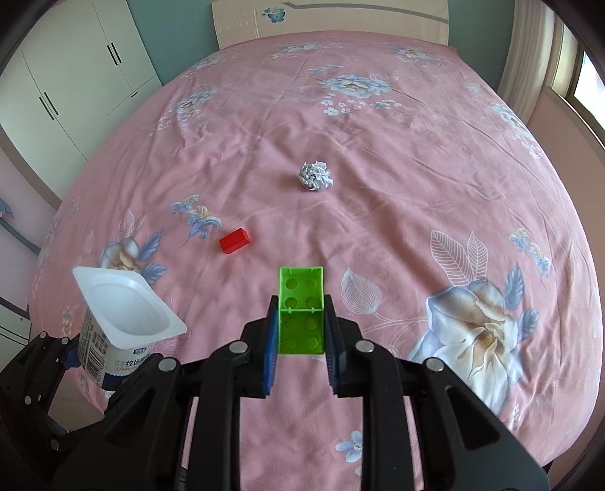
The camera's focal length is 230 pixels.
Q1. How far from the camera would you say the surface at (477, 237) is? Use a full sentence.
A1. The surface at (477, 237) lies at roughly 28.7 cm from the camera.

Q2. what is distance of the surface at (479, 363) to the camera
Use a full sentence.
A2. Looking through the camera, the surface at (479, 363) is about 20.4 cm away.

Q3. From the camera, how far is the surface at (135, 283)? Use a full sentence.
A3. The surface at (135, 283) is at a depth of 13.0 cm.

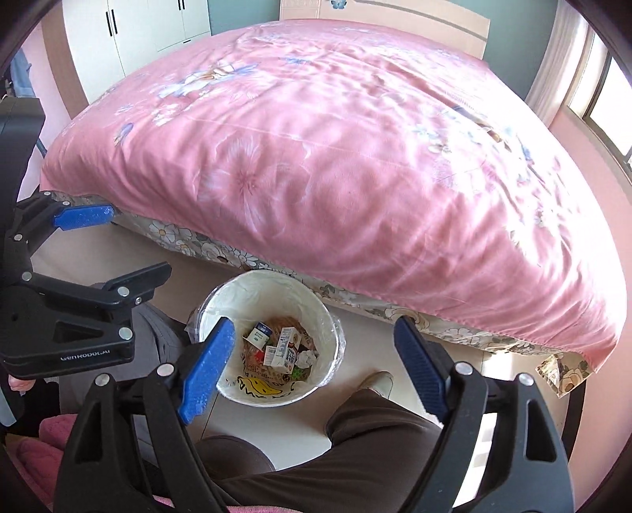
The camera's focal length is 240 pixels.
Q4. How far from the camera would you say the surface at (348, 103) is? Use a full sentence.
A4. The surface at (348, 103) lies at roughly 31.1 cm from the camera.

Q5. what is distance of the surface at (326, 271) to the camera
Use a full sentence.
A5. Looking through the camera, the surface at (326, 271) is about 31.0 cm away.

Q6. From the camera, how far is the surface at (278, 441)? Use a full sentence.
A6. The surface at (278, 441) is at a depth of 52.5 cm.

